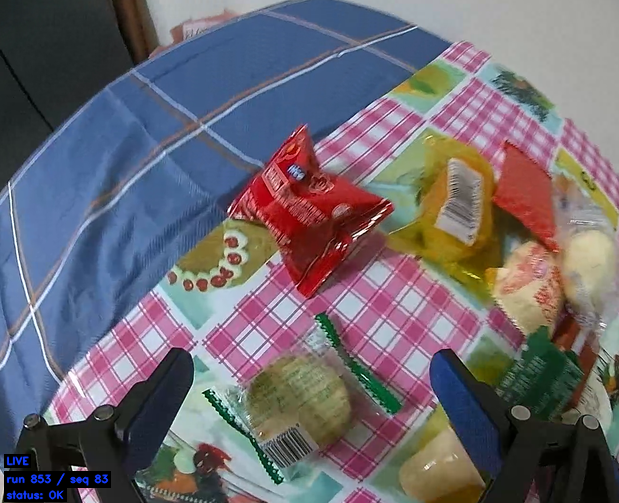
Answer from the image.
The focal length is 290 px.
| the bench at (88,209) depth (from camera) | 18 cm |
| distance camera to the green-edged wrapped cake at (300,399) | 12 cm |
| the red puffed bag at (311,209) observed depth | 14 cm |
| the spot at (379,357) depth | 15 cm |
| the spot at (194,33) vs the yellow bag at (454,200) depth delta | 41 cm |
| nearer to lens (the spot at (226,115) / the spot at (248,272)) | the spot at (248,272) |
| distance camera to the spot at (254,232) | 18 cm |
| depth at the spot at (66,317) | 15 cm |
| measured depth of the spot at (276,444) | 11 cm |
